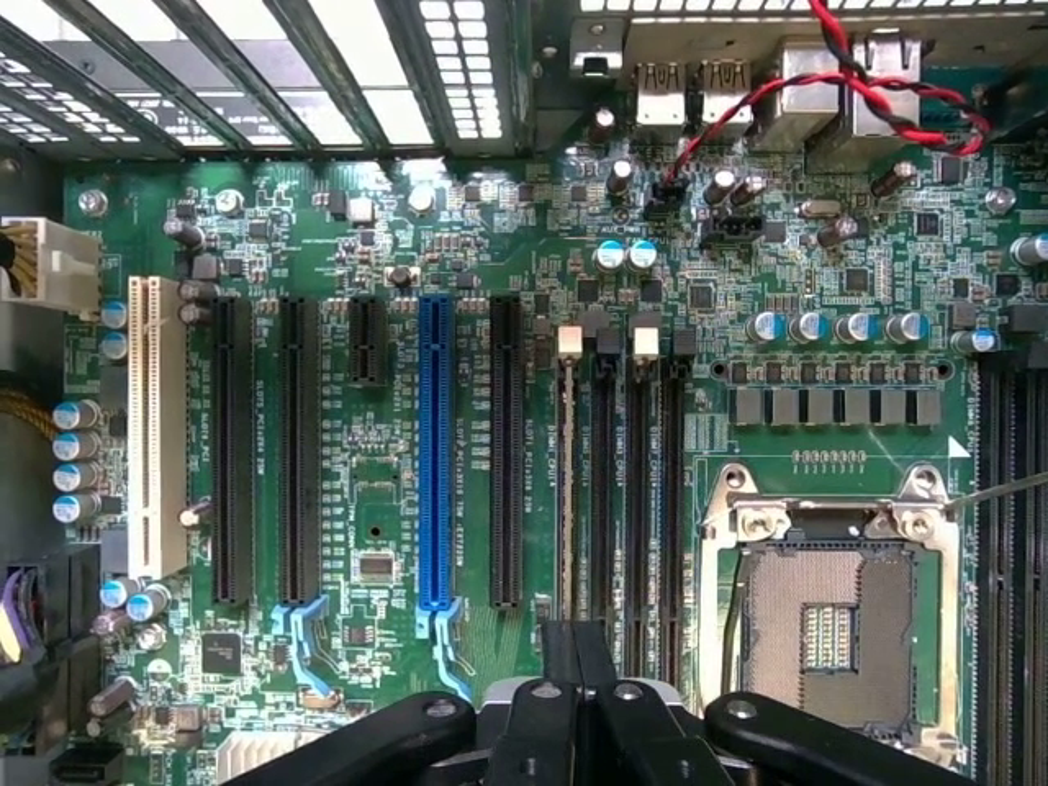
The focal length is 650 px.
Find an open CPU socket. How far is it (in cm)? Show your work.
Position in the image: (819, 631)
Edge pixels: (699, 611), (956, 614)
Apparent size = √((956 − 699)² + (614 − 611)²) = 257 px
Actual size ≈ 7.7 cm
Depth = focal length × actual size / apparent size = 650 × 7.7 / 257 = 19.5 cm
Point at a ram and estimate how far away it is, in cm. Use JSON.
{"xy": [567, 477], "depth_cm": 19.0}
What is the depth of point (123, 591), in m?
0.19
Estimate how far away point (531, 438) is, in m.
0.19
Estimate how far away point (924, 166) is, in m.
0.19
